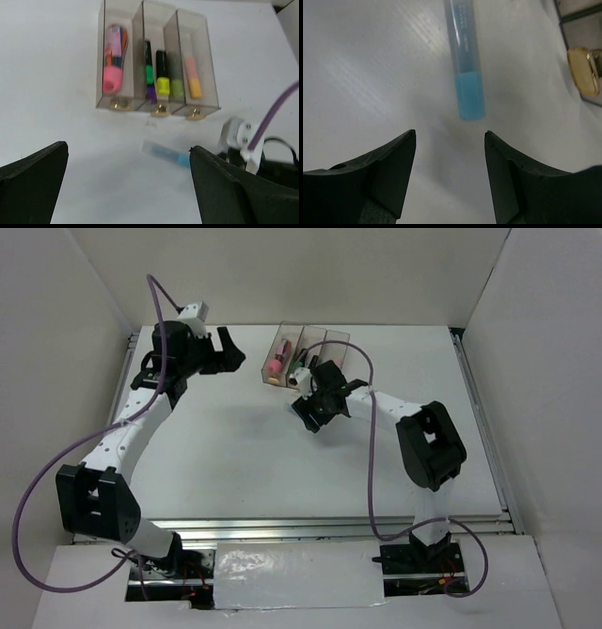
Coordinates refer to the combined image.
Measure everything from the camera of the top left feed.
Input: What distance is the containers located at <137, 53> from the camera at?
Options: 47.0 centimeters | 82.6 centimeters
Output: 47.0 centimeters
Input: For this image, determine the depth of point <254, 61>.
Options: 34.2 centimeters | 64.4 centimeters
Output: 64.4 centimeters
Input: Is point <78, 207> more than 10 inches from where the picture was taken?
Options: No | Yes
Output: Yes
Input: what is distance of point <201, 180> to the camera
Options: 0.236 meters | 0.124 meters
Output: 0.124 meters
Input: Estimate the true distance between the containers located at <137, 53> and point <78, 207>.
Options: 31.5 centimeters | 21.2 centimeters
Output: 31.5 centimeters
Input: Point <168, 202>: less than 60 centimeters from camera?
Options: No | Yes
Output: Yes
